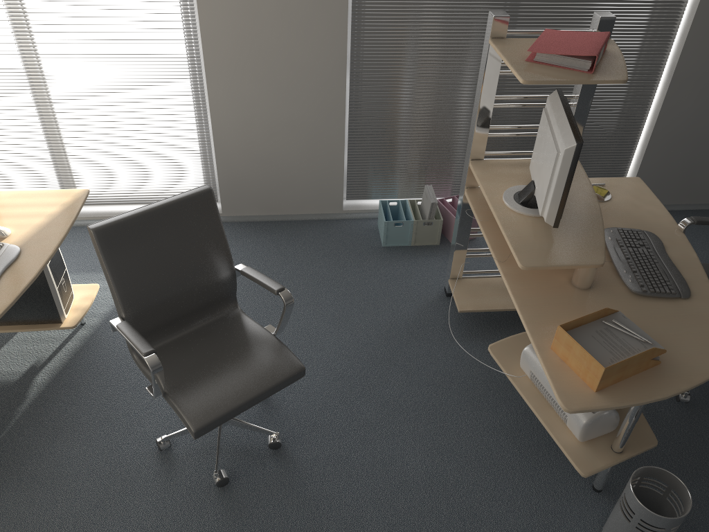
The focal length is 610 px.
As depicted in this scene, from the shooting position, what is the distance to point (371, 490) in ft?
8.40

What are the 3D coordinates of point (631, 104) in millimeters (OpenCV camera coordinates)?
(1770, -1032, 3919)

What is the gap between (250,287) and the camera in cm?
355

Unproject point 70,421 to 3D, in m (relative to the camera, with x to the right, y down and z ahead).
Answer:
(-1.29, 0.70, 2.78)

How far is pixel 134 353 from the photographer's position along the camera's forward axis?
2.43 metres

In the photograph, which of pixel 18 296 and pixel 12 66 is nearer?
pixel 18 296

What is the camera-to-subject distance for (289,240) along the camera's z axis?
155 inches

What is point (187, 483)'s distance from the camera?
8.39 ft

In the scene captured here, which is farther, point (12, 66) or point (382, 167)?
point (382, 167)

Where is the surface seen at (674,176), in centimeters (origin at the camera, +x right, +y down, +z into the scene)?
(219, -61, 422)

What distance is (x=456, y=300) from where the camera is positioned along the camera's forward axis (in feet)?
10.9

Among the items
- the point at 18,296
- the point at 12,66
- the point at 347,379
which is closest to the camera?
the point at 18,296

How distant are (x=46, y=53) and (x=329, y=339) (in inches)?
87.0

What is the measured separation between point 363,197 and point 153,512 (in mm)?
2398

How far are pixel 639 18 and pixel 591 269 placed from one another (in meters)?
2.00

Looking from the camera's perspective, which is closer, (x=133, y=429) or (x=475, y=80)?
(x=133, y=429)

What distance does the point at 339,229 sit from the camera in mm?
4035

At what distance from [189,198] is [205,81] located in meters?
1.54

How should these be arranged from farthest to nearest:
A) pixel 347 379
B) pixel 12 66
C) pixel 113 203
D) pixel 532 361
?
pixel 113 203, pixel 12 66, pixel 347 379, pixel 532 361

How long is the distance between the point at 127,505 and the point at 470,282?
6.67 ft

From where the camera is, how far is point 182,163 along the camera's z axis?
387cm

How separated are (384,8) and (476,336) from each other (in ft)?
6.14

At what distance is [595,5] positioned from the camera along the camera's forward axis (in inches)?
138
